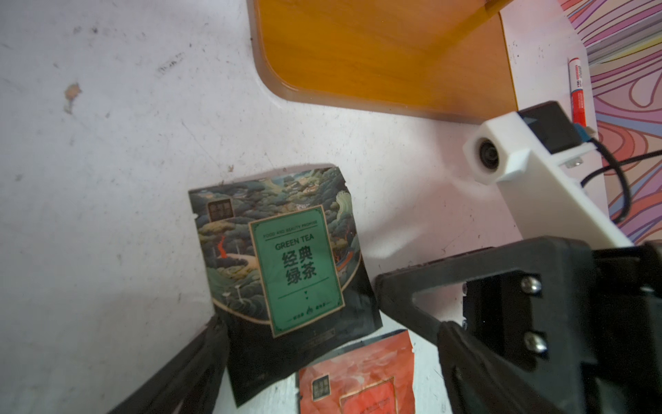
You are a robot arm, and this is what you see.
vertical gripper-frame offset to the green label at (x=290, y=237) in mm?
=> Up: 23 mm.
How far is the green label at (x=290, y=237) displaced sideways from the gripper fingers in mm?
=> Left: 20 mm.
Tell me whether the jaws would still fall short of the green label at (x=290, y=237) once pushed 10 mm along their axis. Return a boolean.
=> True
